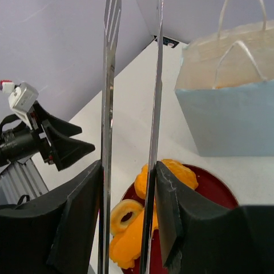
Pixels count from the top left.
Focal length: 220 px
Query: How far ahead, along the approach direction, is the pale blue paper bag at <252, 114> from the gripper fingers?
Result: approximately 19.9 cm
Query: Does the end effector need a leftward or rightward shift to align with the pale blue paper bag at <252, 114>?
Result: right
